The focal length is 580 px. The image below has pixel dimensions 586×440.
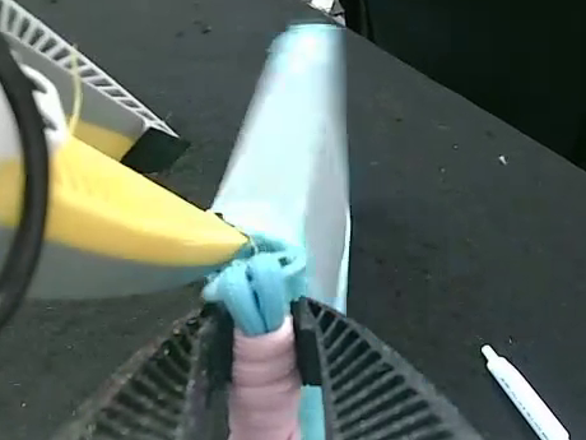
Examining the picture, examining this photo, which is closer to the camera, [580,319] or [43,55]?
[43,55]

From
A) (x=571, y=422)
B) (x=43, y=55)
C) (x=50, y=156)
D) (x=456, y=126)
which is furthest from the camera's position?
(x=456, y=126)

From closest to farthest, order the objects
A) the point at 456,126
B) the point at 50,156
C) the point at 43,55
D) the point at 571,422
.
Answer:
the point at 50,156, the point at 43,55, the point at 571,422, the point at 456,126

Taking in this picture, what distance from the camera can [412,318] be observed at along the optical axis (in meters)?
0.325

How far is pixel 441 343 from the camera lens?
315mm

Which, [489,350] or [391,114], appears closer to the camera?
[489,350]

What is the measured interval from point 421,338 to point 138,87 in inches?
11.31

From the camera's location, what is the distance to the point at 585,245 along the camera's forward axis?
392mm

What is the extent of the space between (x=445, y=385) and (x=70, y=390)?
0.182 metres

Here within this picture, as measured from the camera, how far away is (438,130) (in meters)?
0.469

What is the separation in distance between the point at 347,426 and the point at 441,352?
9.18 inches

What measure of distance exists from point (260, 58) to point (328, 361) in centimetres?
43.7

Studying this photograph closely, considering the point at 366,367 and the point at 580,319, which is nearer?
the point at 366,367

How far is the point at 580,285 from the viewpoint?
0.364 m

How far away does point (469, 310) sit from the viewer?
335 mm

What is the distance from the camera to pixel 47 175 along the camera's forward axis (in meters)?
0.092

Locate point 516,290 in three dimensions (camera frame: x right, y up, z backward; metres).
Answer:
(0.137, -0.043, -0.352)

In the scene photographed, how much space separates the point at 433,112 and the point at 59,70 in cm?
38.9

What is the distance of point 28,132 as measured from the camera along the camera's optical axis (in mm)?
87

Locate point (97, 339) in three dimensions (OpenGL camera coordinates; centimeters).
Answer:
(-9.6, -5.9, -28.6)

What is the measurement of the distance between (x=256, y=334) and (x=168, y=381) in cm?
2.4

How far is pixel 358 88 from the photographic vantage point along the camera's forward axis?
19.60 inches

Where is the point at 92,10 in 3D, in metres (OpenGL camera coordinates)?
(-0.181, 0.188, -0.528)
